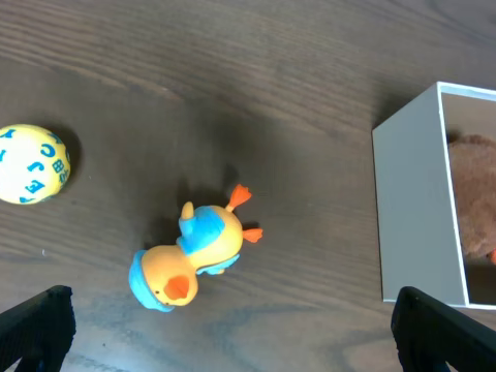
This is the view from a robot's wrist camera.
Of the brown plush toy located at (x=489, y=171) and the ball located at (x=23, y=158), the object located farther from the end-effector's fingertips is the brown plush toy.
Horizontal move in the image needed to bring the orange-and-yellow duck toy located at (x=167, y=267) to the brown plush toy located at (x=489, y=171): right.
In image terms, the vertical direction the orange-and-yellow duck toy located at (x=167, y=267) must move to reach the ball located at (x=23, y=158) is up.
